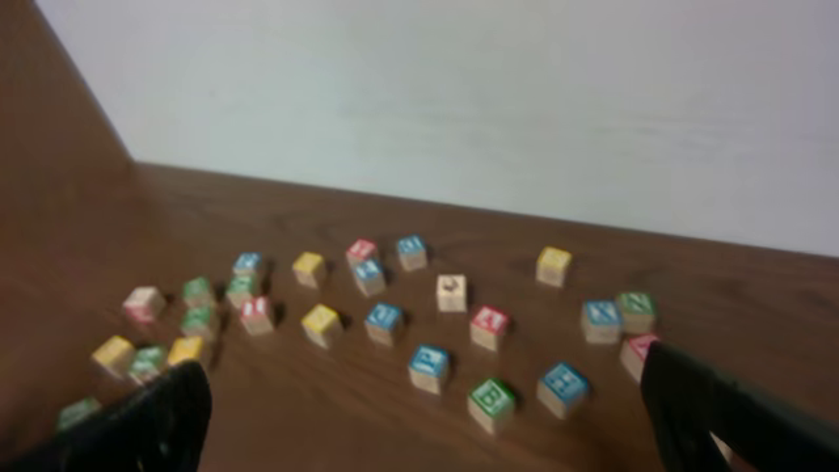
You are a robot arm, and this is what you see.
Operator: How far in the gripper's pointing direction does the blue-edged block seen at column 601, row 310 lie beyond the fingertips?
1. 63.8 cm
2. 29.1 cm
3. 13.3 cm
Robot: 2
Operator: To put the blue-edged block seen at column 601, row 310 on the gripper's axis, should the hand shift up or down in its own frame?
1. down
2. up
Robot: 1
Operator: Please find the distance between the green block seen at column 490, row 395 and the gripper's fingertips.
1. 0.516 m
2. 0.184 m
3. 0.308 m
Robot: 3
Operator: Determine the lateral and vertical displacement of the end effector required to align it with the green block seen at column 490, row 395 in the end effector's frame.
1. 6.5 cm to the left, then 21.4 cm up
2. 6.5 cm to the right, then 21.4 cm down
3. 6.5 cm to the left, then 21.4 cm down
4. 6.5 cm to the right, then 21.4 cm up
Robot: 2
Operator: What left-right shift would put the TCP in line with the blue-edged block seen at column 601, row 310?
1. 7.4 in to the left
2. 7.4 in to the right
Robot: 2
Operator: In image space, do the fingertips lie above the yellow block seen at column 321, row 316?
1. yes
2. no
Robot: 2
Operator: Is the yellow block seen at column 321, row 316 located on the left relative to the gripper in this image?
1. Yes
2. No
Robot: 1
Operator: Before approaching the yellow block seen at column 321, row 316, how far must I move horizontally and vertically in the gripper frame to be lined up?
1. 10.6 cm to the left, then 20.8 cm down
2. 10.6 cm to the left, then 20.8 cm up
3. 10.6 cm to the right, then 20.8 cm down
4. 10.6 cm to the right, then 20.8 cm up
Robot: 1
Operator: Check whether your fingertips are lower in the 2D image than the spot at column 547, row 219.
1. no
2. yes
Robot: 2
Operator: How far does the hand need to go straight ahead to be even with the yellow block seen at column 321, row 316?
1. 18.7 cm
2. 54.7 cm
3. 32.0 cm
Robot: 3
